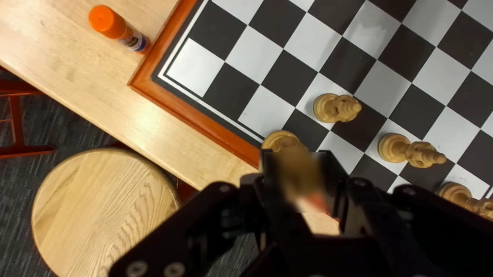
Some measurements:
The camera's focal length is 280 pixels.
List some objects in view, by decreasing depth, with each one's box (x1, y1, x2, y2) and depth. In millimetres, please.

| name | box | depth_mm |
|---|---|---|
| red wooden chair | [0, 80, 55, 159] | 937 |
| round wooden stool | [32, 149, 179, 277] | 612 |
| chess board | [151, 0, 493, 198] | 265 |
| wooden chess piece | [437, 182, 493, 221] | 259 |
| wooden chess piece | [378, 133, 447, 168] | 256 |
| wooden chess piece | [314, 93, 362, 123] | 242 |
| orange glue stick | [89, 5, 151, 54] | 203 |
| wooden chess piece | [262, 130, 323, 200] | 153 |

